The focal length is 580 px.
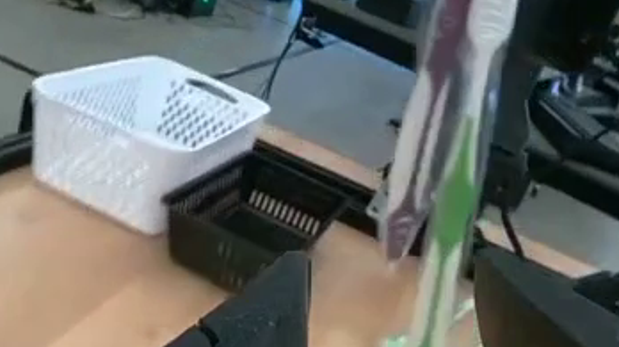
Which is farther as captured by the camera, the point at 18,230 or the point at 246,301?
the point at 18,230

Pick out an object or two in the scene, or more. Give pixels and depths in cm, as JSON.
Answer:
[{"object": "black bin", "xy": [251, 216], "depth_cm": 55.5}]

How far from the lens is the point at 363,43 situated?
106.2 cm

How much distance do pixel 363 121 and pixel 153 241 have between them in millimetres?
2982

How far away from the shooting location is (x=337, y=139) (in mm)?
3015

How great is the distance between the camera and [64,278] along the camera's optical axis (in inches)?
15.81

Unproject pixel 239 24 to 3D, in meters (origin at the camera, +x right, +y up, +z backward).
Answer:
(-0.607, 1.305, -5.047)

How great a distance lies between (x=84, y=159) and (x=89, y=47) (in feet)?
10.59

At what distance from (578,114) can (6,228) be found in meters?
0.91

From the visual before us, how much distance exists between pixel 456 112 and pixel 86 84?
1.367 ft

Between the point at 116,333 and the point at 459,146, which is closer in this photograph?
the point at 459,146

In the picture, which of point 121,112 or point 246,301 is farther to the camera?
point 121,112

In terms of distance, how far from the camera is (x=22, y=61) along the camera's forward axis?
2.90m

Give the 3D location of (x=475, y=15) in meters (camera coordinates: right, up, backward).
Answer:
(0.055, 0.052, -0.188)

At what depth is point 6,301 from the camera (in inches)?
14.40

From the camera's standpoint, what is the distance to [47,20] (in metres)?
3.60

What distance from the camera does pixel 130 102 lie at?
0.60m

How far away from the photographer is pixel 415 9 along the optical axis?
3.438 feet
